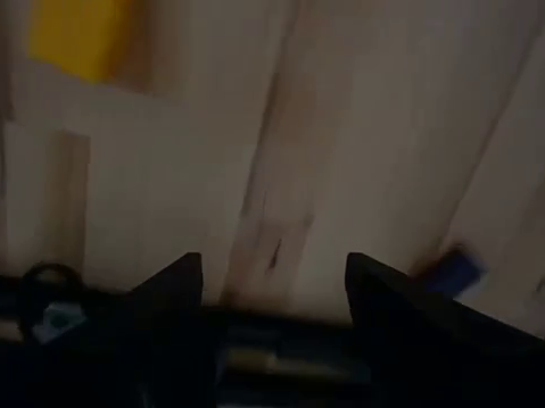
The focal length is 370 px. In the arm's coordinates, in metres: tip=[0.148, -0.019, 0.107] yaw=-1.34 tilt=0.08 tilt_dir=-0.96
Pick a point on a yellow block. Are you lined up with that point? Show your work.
Yellow block: pixel (82, 27)
Going straight down, the gripper lands at: (249, 177)
Offset right in the picture ~ -0.076 m
Offset up in the picture ~ 0.078 m
Picture right, in the arm's axes = (cos(yaw), sin(yaw)) = (cos(-1.34), sin(-1.34)) = (0.229, -0.973)
Picture up, in the arm's axes = (-sin(yaw), cos(yaw)) = (0.973, 0.229)
Move = offset right * picture right + offset up * picture up = -0.076 * (0.229, -0.973) + 0.078 * (0.973, 0.229) = (0.058, 0.092) m
Target = tip + move = (0.148, -0.019) + (0.058, 0.092) = (0.206, 0.073) m
Length of the move = sqrt(0.058**2 + 0.092**2) = 0.109 m
Lined up (within 0.02 m)? 0.109 >= 0.02, so no
